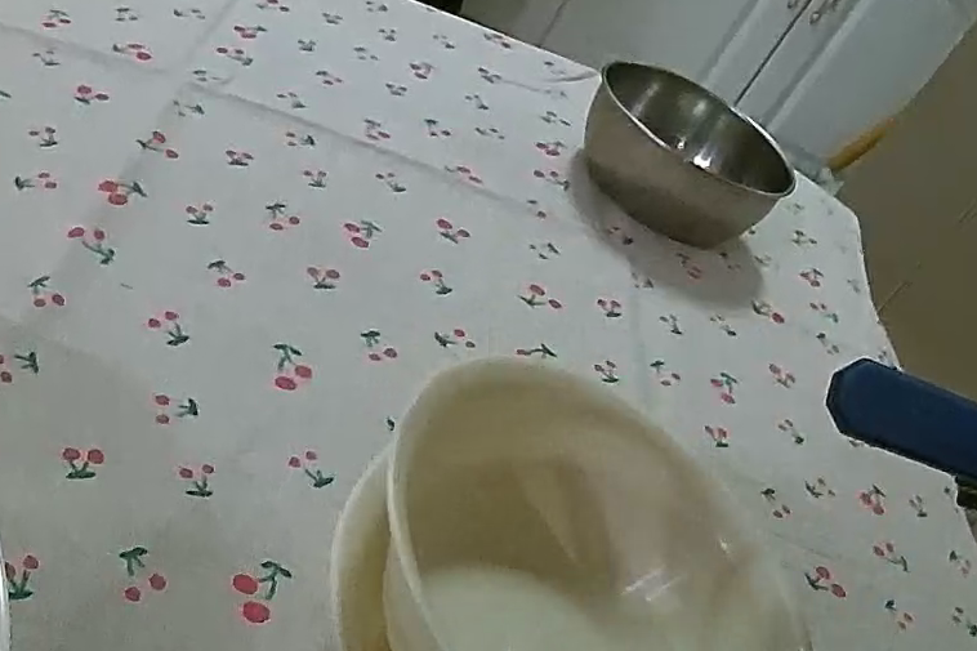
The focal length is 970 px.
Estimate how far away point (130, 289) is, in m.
0.23
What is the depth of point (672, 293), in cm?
34.6
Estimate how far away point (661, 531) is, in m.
0.18
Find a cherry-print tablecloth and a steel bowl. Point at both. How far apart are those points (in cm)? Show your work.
Cherry-print tablecloth: pixel (135, 157), depth ~ 25.8 cm
Steel bowl: pixel (687, 168), depth ~ 34.5 cm
Gap across the image ~ 17.6 cm
Depth gap = 34.5 - 25.8 = 8.7 cm
Distance = sqrt(gap across the image**2 + depth gap**2) = sqrt(17.6**2 + 8.7**2) = 19.6 cm
